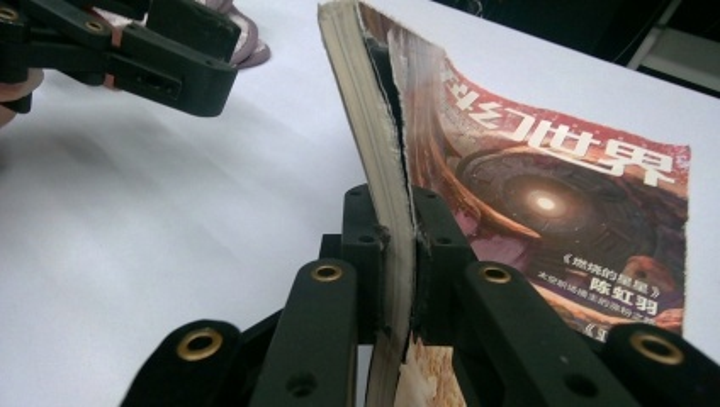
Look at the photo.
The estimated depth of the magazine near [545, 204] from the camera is 7.8 inches.
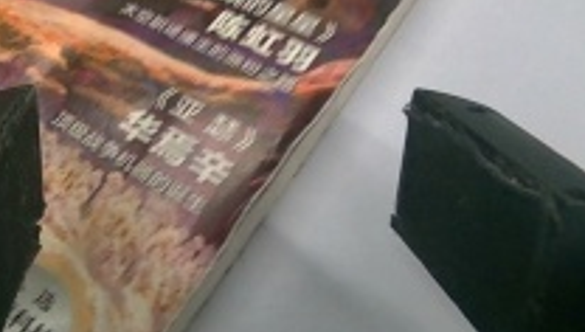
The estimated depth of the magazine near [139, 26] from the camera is 5.2 inches.
